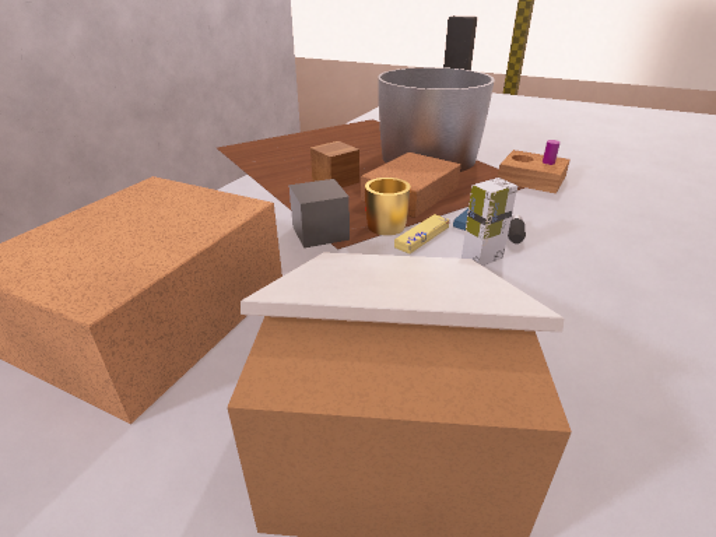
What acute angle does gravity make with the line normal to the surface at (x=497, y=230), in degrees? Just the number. 90
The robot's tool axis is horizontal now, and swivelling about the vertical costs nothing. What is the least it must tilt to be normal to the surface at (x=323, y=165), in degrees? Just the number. 0
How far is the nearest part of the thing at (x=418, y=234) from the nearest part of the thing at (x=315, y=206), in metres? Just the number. 0.042
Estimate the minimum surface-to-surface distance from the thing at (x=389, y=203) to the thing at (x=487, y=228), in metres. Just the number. 0.063
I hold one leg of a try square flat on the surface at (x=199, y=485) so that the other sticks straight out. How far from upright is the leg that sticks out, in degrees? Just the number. 0
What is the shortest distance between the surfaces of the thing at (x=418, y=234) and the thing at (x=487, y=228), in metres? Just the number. 0.036
